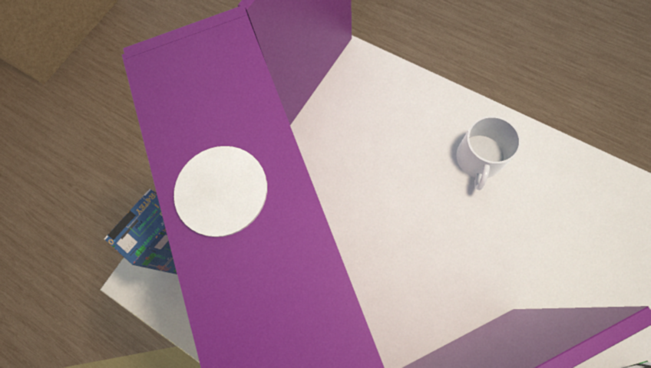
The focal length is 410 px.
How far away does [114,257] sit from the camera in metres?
1.63

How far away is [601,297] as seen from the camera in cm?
66.2

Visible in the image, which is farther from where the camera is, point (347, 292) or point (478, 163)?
point (478, 163)

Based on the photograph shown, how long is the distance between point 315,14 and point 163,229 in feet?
1.33

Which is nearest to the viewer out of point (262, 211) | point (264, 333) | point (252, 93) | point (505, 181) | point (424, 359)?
point (264, 333)

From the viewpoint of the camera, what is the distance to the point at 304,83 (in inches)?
29.51

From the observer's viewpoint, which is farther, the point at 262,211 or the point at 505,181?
the point at 505,181

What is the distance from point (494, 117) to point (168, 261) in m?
0.59

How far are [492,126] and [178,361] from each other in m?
1.02

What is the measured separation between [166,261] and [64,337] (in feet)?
4.13

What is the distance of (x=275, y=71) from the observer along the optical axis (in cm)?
62.9

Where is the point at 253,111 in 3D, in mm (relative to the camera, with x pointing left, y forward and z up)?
(78, 442, 79)

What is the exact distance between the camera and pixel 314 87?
80.0cm

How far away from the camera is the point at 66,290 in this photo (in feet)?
5.27

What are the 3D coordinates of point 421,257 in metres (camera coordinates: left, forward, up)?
(-0.167, 0.702, -0.127)

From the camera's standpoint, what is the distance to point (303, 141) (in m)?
0.79

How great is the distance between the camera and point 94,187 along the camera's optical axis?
5.686 ft
